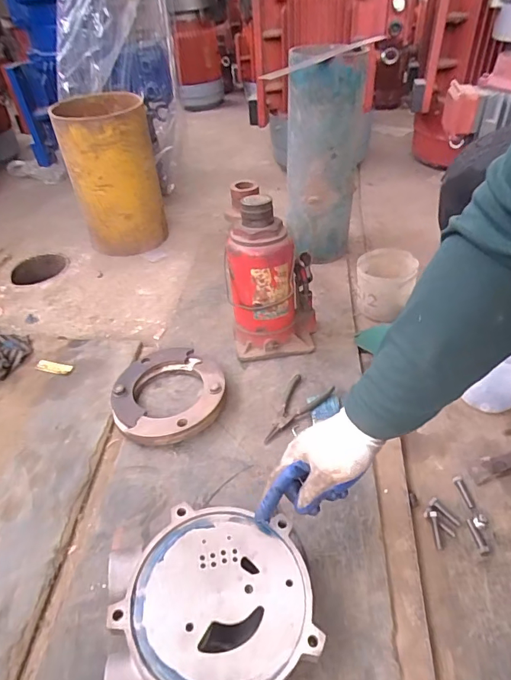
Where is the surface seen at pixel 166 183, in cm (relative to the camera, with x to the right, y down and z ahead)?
(-28.8, -50.9, 142.5)

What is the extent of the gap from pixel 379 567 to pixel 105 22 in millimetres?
1284

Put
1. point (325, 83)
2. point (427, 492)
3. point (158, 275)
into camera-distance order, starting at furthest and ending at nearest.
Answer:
point (158, 275) > point (325, 83) > point (427, 492)

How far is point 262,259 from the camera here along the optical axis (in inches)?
28.96

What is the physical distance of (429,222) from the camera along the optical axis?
3.876 feet

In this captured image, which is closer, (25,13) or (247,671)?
(247,671)

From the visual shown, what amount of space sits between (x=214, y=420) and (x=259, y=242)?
11.97 inches

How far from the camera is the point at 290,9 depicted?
1.179 meters

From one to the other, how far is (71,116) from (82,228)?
0.370 m

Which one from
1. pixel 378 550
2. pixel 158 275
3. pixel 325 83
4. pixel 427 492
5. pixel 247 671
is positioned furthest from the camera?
pixel 158 275

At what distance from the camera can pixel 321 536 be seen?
0.567 metres

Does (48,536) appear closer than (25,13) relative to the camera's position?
Yes

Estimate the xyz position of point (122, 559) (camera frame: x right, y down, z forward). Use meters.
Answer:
(-0.154, 0.255, 0.500)

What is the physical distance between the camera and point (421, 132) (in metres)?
1.390

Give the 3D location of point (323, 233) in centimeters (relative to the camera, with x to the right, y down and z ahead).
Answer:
(15.8, -24.8, 101.8)

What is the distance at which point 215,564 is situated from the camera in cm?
48.9

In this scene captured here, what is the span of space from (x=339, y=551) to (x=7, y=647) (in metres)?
0.405

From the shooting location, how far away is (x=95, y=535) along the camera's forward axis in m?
0.590

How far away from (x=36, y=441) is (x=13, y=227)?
34.30 inches

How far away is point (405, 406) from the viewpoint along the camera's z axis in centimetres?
44.0

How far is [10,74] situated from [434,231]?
1.178m

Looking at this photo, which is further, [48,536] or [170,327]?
[170,327]

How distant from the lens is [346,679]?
0.453 metres
